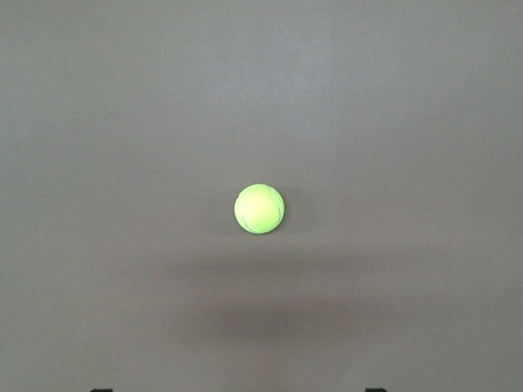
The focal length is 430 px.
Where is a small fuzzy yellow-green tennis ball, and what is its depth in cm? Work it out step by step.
Pixel: (258, 207)
Edges: (234, 209), (283, 209)
Apparent size = 283 - 234 = 49 px
True size: about 6.5 cm
Depth = focal length * true size / apparent size = 430 * 6.5 / 49 = 57.0 cm
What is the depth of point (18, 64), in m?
0.577
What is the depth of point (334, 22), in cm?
54.3
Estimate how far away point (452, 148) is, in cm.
56.7
